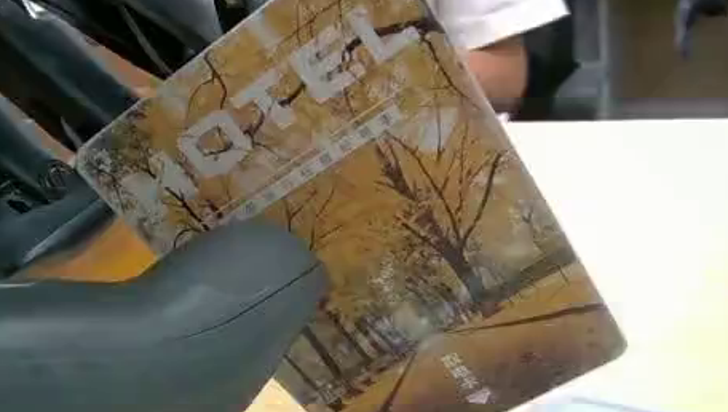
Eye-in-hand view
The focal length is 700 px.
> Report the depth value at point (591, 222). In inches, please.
Somewhere near 15.0 in.
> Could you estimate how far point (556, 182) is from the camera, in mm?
Point (556, 182) sits about 451 mm away.
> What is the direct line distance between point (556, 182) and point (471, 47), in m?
Best guess: 0.402 m.
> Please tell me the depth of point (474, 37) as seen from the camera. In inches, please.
Point (474, 37) sits about 32.1 in away.
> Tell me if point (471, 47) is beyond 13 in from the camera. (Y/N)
Y.
